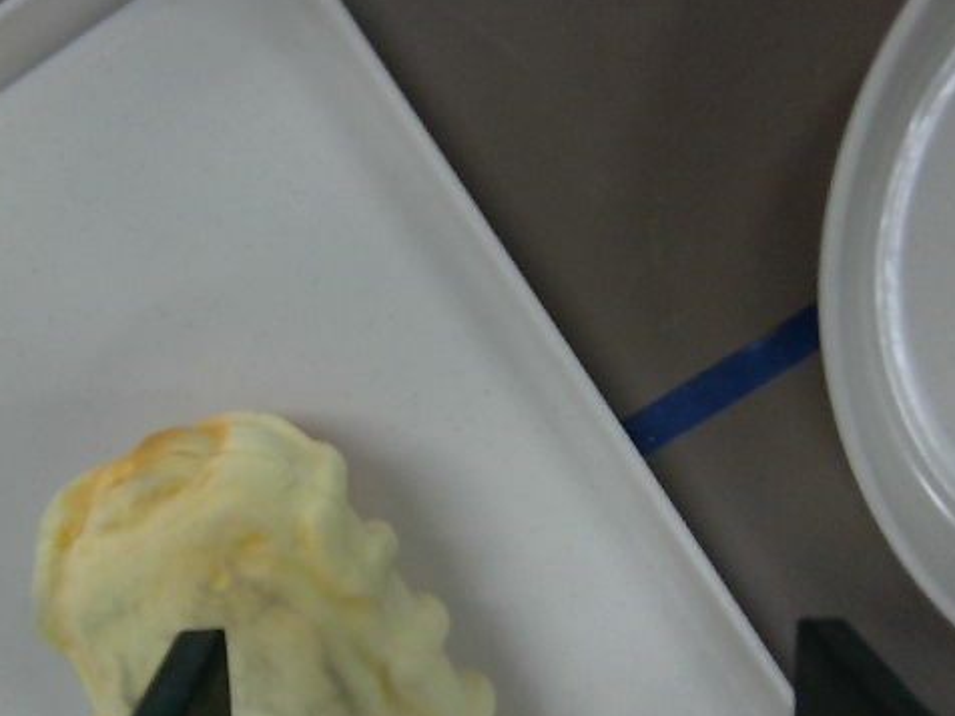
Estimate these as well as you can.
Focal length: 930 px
Q: how far are the fingertips from the plate at column 947, row 257? Answer in metres. A rough figure will do.
~0.13 m
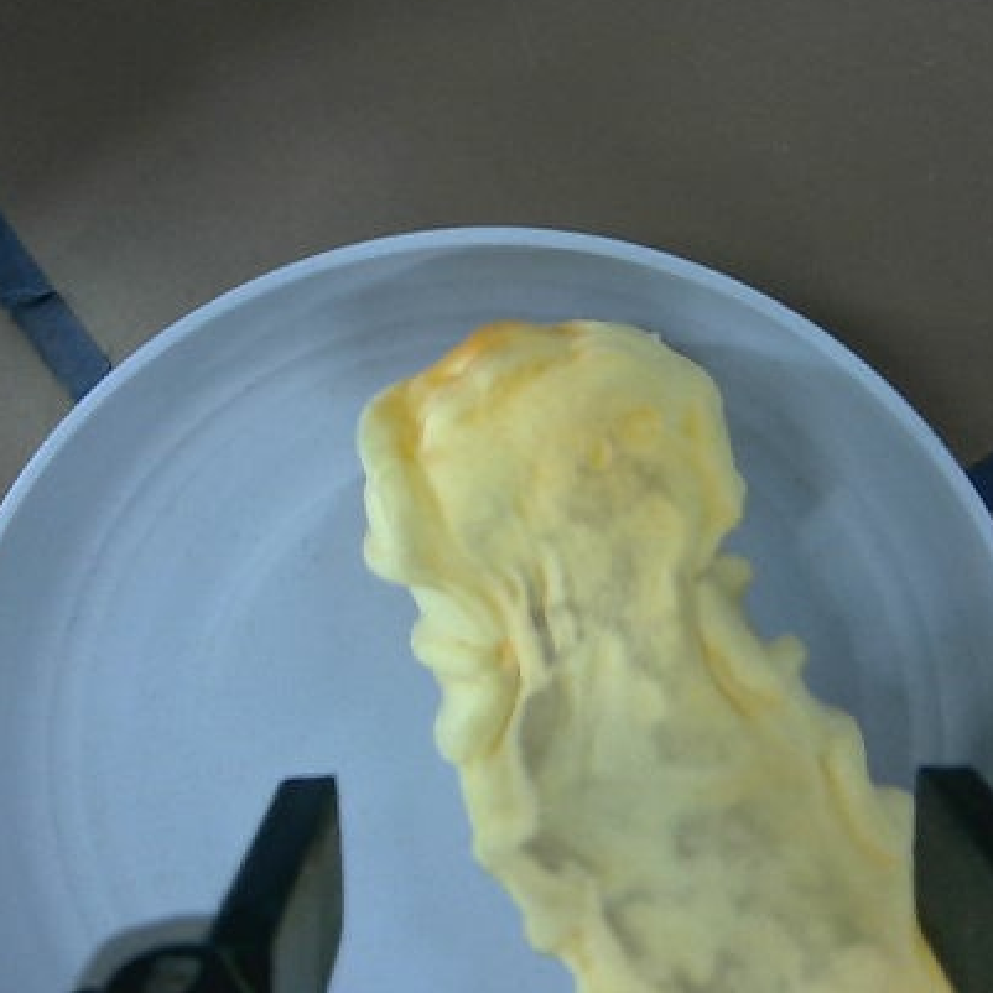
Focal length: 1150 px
Q: how far are the fingertips from the plate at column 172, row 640? Answer in metres. A rough figure will do.
~0.10 m
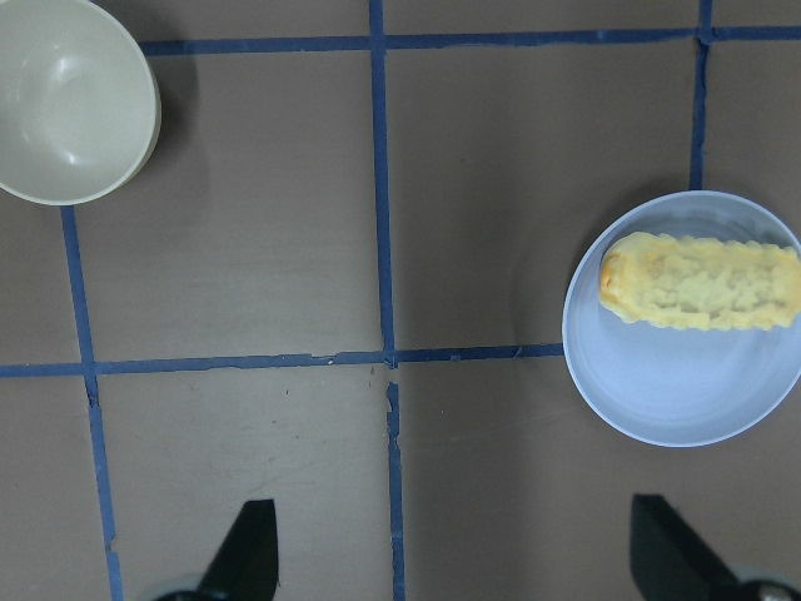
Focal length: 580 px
Q: how far are the fingertips from the plate at column 668, row 387? Answer in metres. A rough figure will do.
~0.38 m
